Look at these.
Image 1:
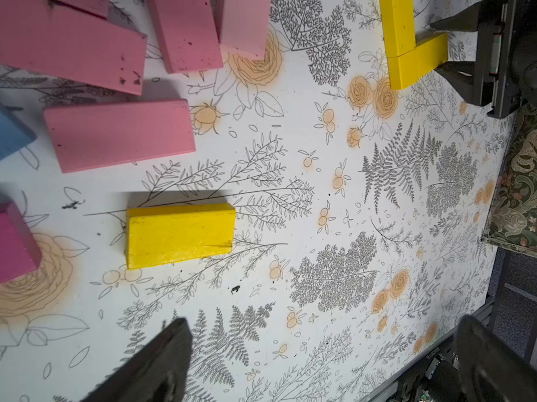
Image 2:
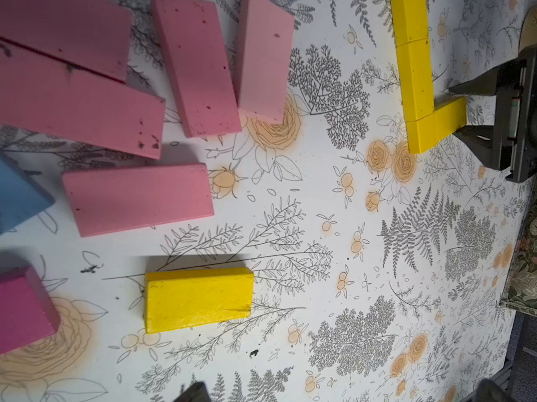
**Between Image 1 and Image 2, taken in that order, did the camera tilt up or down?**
Up

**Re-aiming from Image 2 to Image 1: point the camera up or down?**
Down

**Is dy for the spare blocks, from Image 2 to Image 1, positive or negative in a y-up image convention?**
Positive

